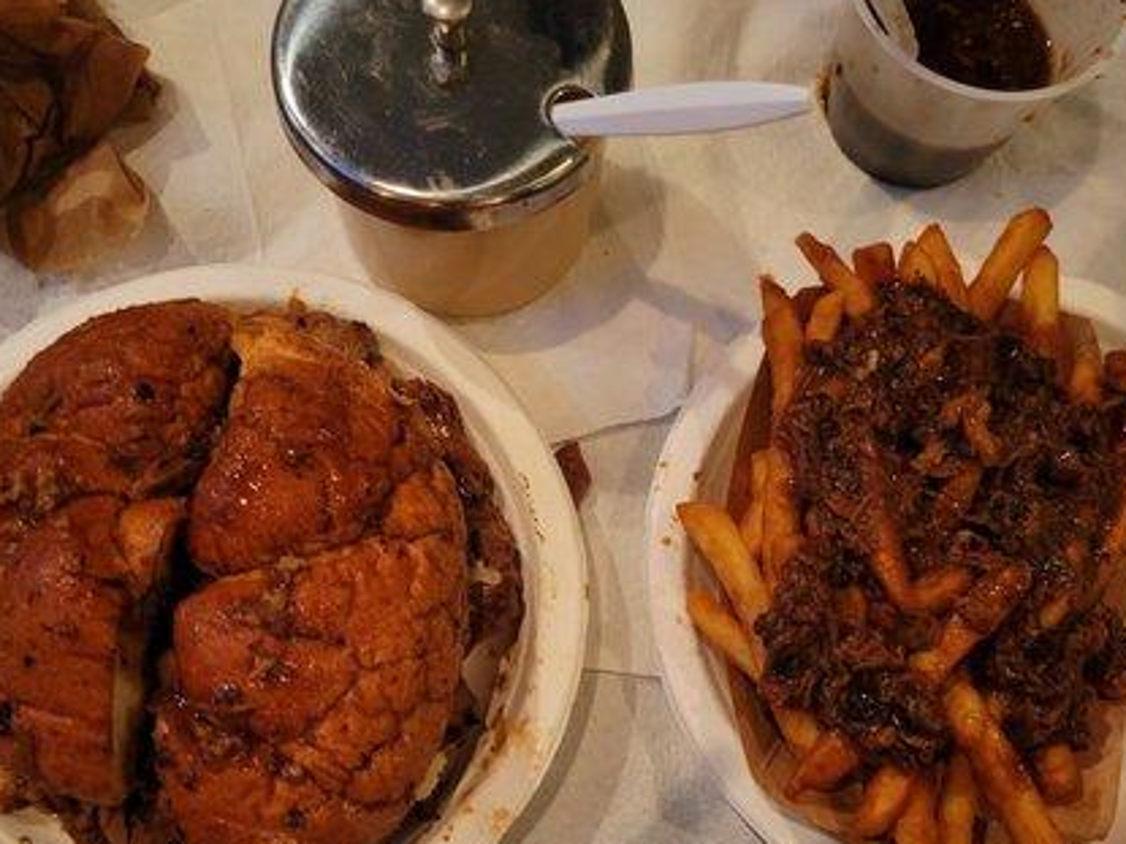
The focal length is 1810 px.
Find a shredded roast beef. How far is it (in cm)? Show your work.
Pixel: (948, 511)
Opposite edges: (937, 294), (948, 744)
Span in pixels = √((948 - 937)² + (744 - 294)²) = 450 px
Real span ≈ 13.2 cm
Distance = focal length · real span / span in pixels = 1810 · 13.2 / 450 = 53.1 cm
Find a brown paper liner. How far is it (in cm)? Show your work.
Pixel: (847, 799)
Opposite edges: (728, 506), (1102, 837)
Span in pixels = √((1102 - 728)² + (837 - 506)²) = 499 px
Real span ≈ 15.5 cm
Distance = focal length · real span / span in pixels = 1810 · 15.5 / 499 = 56.2 cm
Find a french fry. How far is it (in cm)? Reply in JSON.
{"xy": [1021, 810], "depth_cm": 51.3}
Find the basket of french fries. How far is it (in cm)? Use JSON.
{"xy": [932, 563], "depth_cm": 52.8}
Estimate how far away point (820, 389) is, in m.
0.551
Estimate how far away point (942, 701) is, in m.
0.515
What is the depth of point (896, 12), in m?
0.639
